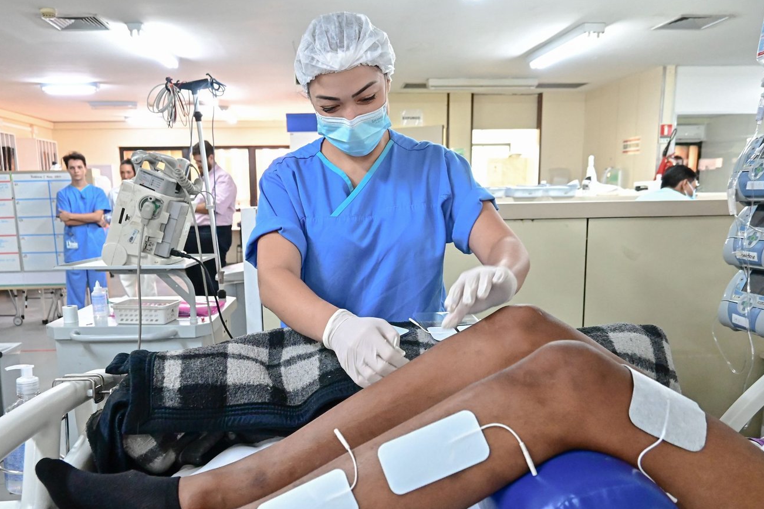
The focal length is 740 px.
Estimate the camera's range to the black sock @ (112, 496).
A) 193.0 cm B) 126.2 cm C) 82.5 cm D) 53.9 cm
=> C
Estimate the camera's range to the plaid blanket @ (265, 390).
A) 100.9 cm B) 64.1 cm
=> A
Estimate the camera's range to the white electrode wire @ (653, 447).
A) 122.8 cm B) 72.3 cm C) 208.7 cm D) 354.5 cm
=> B
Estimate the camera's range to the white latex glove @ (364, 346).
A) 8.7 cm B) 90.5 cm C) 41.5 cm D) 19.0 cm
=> B
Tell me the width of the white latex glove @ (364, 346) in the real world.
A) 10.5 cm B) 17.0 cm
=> A
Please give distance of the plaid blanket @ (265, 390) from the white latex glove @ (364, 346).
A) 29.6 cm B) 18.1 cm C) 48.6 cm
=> B
